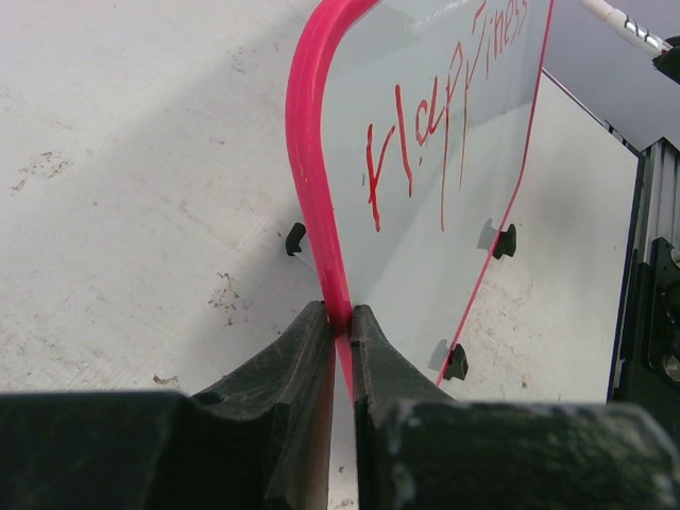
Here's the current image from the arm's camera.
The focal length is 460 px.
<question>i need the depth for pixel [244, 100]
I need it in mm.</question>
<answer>381 millimeters.</answer>
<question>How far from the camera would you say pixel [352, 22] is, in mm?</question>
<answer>106 millimeters.</answer>
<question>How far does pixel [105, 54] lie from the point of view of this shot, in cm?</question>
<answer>34.3 centimeters.</answer>
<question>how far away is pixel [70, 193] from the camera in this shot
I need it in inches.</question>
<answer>11.6 inches.</answer>
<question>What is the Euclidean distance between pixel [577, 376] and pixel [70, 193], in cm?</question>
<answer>44.7 centimeters.</answer>
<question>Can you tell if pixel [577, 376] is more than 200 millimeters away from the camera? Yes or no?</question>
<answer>Yes.</answer>
